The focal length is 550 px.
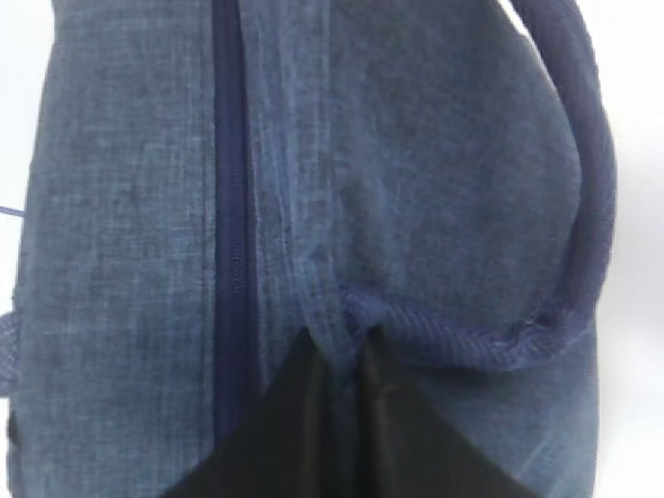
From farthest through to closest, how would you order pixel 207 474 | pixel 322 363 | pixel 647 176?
pixel 647 176 > pixel 322 363 > pixel 207 474

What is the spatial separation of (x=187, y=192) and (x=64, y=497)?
0.07m

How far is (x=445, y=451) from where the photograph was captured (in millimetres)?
75

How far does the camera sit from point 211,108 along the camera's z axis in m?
0.13

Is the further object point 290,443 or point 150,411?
point 150,411

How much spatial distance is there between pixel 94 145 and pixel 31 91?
21.1 cm

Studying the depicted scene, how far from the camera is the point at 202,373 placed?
0.12m

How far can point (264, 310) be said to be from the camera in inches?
4.70

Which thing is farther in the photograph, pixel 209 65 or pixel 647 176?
pixel 647 176

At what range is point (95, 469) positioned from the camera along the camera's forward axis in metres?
0.12

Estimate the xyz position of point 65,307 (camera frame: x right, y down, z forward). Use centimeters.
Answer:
(-5.9, 1.3, 12.5)

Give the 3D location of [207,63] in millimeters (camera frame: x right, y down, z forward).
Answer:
(-30, -45, 133)

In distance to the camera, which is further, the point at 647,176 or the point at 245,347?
the point at 647,176

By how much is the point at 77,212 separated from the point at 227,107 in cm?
4.2

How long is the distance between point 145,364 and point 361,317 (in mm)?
48

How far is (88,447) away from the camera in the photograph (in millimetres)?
122

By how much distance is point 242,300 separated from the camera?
122 mm

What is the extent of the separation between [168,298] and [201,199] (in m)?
0.02

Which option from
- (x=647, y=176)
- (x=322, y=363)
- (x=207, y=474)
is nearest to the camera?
(x=207, y=474)

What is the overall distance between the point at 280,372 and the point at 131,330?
4.4 centimetres

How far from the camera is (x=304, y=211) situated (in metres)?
0.12

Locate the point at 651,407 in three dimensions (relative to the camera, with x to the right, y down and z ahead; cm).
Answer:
(11.9, 5.9, 21.2)

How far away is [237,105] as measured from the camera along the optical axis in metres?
0.13
